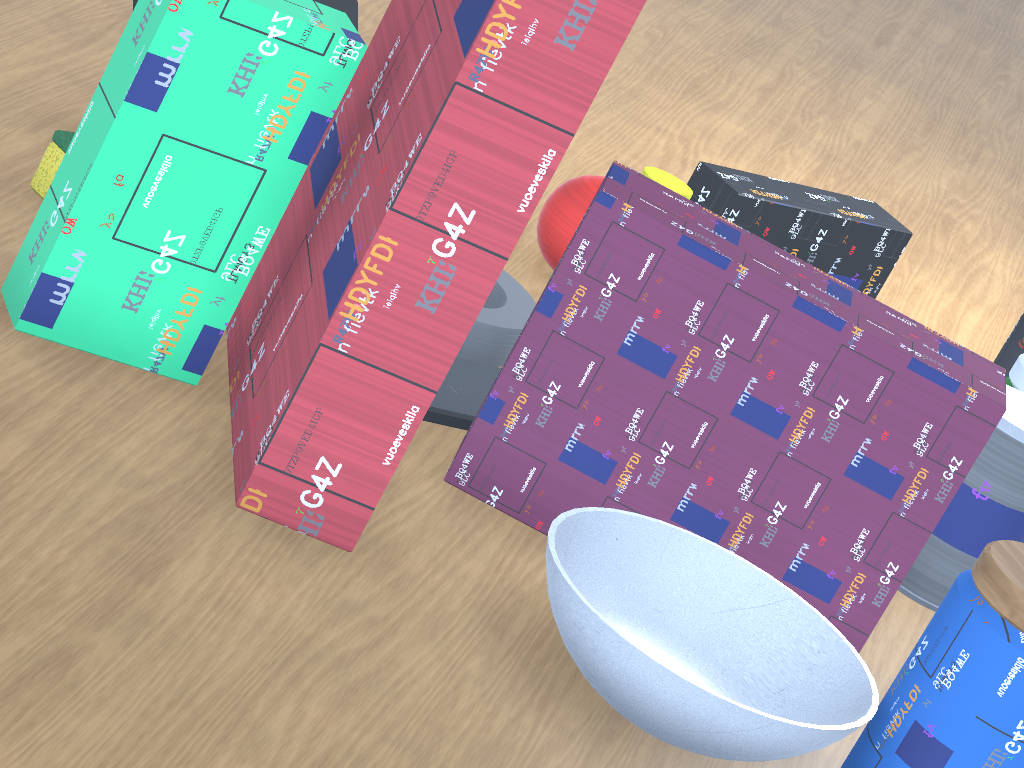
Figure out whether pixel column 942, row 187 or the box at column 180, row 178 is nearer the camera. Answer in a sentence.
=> The closer one is the box at column 180, row 178.
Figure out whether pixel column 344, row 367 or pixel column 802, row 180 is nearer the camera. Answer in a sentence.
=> The closer one is pixel column 344, row 367.
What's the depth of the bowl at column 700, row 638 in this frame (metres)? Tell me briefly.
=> 1.47 m, roughly.
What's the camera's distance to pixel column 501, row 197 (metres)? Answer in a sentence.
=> Its depth is about 1.34 m.
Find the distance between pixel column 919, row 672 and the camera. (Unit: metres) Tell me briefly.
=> 1.39 m from the camera.
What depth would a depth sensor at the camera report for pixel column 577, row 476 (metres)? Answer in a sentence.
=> Its depth is about 1.51 m.
